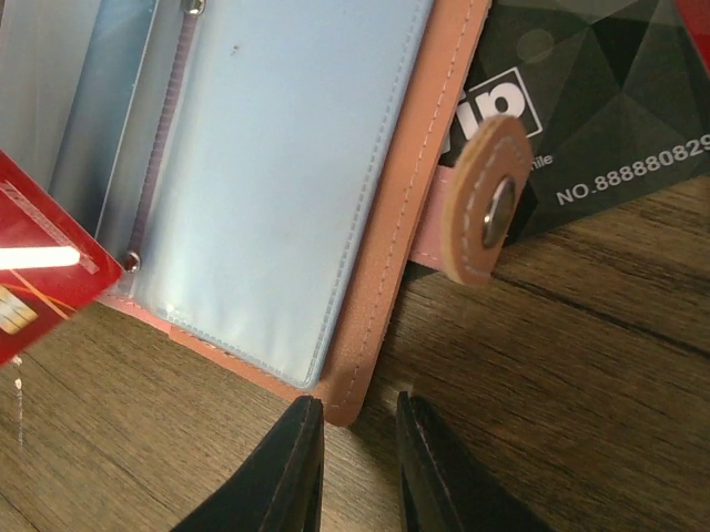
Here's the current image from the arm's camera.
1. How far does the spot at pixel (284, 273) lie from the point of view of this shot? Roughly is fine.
The distance from the camera to the spot at pixel (284, 273) is 10 centimeters.
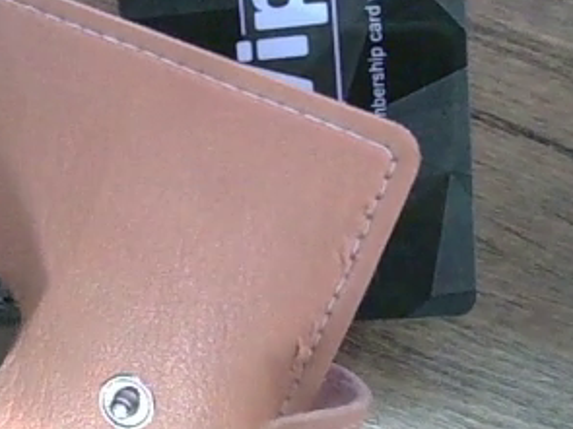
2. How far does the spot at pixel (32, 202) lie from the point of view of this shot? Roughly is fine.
The distance from the camera to the spot at pixel (32, 202) is 11 centimeters.
